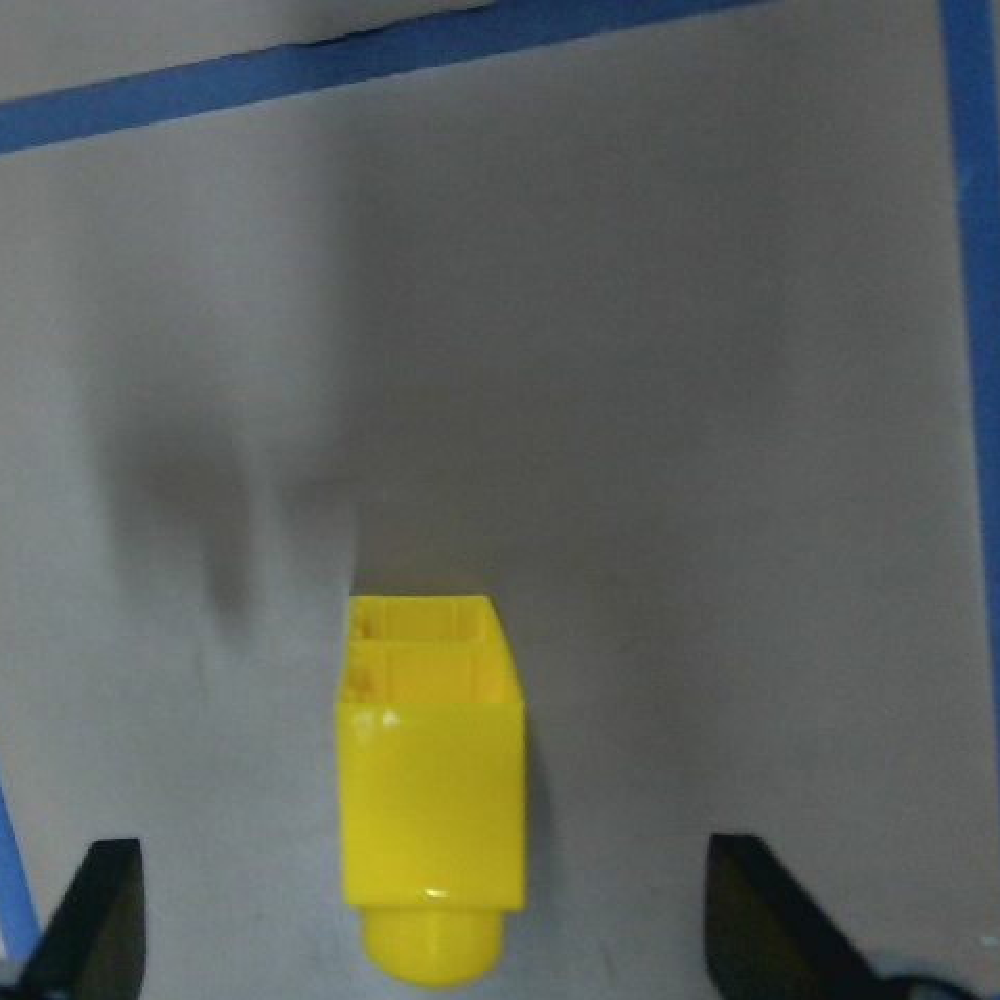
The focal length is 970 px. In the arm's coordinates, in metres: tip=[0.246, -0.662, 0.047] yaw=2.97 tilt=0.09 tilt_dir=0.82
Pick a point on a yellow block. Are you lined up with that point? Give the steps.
Yellow block: at (429, 710)
Going straight down, the gripper lands at: (429, 852)
Gap right in the image ~ 0.000 m
Gap up in the image ~ 0.025 m
Image right, in the arm's axes = (cos(yaw), sin(yaw)) = (cos(2.97), sin(2.97)) = (-0.985, 0.171)
Image up, in the arm's axes = (-sin(yaw), cos(yaw)) = (-0.171, -0.985)
Move = gap right * image right + gap up * image up = 0.000 * (-0.985, 0.171) + 0.025 * (-0.171, -0.985) = (-0.004, -0.025) m
Target = tip + move = (0.246, -0.662) + (-0.004, -0.025) = (0.242, -0.687) m
Distance to move = sqrt((-0.004)**2 + (-0.025)**2) = 0.025 m
Lined up (within 0.02 m)? 0.025 >= 0.02, so no
